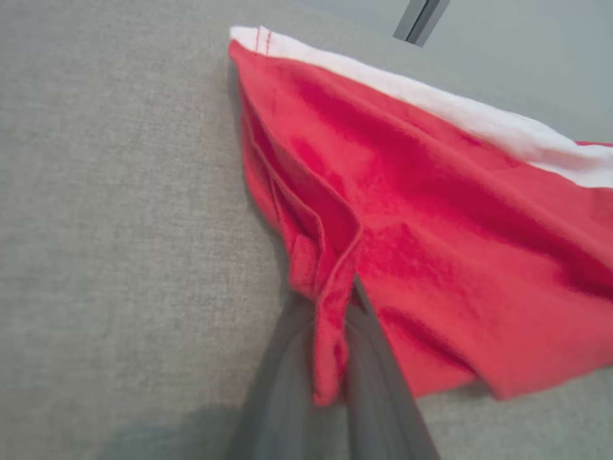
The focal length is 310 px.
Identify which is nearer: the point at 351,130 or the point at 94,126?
the point at 94,126

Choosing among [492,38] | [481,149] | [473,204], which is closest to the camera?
[473,204]

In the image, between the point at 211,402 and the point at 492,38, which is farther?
the point at 492,38

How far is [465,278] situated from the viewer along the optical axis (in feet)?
0.332

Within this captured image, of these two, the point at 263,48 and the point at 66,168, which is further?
the point at 263,48

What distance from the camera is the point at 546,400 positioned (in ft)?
0.348

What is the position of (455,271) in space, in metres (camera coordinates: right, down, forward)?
(0.051, 0.014, 0.102)

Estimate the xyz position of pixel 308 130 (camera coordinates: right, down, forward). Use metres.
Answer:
(0.001, -0.039, 0.126)

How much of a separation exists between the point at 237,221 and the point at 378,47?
0.208m

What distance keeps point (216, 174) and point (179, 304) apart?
0.156 ft

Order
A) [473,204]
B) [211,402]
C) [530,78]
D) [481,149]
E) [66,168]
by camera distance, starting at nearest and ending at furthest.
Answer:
[211,402] < [66,168] < [473,204] < [481,149] < [530,78]

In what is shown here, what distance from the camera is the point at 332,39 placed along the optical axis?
21.8 cm

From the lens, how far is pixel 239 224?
0.344 feet

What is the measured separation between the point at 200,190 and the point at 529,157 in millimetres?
168

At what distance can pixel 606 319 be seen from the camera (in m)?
0.108

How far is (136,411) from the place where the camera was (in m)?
0.071

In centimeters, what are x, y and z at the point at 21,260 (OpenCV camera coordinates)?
(-7.1, 0.8, 8.1)

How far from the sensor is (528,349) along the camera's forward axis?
0.307 ft

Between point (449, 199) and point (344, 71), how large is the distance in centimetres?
7.6

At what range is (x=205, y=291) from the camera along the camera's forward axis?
0.090 m

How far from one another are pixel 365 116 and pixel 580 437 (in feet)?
0.495

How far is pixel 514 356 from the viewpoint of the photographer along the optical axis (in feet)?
0.300

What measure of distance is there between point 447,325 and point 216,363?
0.068 metres
